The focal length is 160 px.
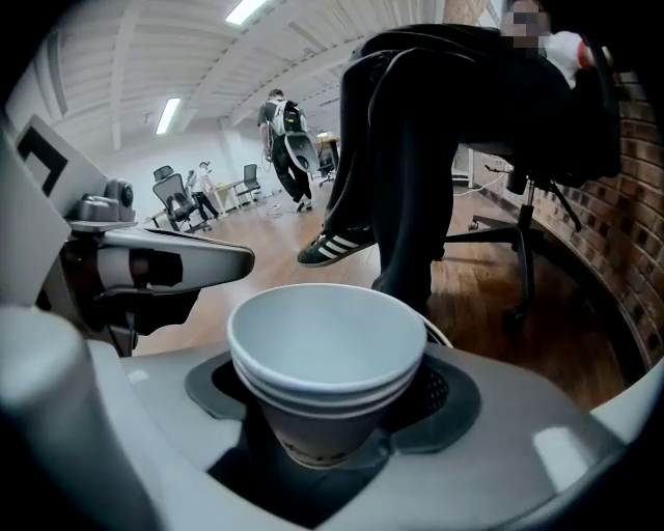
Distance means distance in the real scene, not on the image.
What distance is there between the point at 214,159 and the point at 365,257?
448.0cm

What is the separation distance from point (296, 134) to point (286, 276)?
1.383 m

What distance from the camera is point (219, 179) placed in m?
3.148

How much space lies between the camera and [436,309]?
0.369m

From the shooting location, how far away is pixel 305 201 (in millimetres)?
1594

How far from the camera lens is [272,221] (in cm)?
155.0

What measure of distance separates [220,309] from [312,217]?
103.1 cm

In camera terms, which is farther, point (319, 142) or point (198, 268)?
point (319, 142)

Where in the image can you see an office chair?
[526,220]

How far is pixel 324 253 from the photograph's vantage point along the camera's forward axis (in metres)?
0.396

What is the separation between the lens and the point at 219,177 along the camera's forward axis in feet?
10.292

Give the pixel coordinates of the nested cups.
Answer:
(326,347)

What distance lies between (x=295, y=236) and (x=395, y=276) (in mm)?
841

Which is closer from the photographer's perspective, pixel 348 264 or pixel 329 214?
pixel 329 214

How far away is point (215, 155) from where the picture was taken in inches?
114.89

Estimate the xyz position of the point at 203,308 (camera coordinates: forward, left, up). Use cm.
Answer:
(55.7, 55.3, -21.9)

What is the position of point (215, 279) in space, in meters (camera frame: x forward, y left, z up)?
(0.087, 0.074, -0.013)

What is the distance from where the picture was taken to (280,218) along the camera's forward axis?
1.575 m

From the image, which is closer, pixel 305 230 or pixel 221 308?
pixel 221 308
